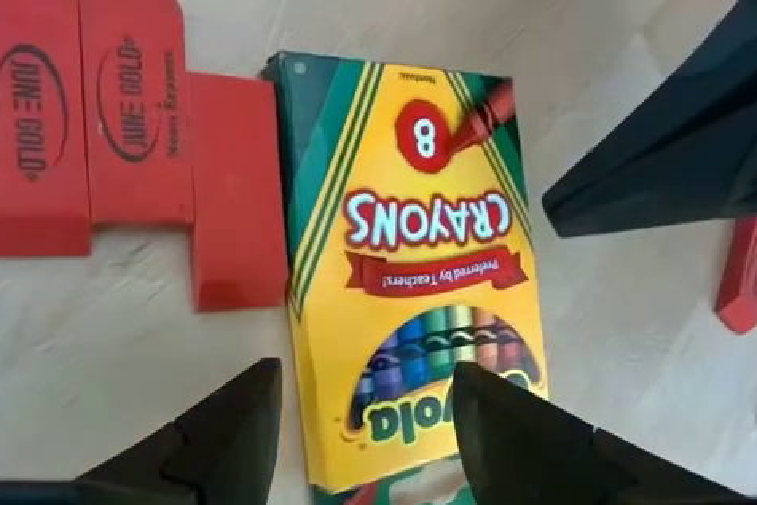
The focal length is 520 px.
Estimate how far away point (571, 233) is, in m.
0.124
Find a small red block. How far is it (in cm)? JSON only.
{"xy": [746, 281], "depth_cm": 20.3}
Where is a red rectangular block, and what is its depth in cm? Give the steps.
Location: (133, 29)
Opposite edges: (87, 114), (187, 110)
Size in pixels = sqrt((187 - 87)^2 + (114 - 110)^2) = 100 px
Physical size: about 1.9 cm
Depth = focal length * physical size / size in pixels = 520 * 1.9 / 100 = 9.9 cm
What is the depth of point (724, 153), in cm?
10.2
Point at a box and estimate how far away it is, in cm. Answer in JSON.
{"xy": [413, 292], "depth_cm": 12.0}
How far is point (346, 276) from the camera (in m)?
0.113
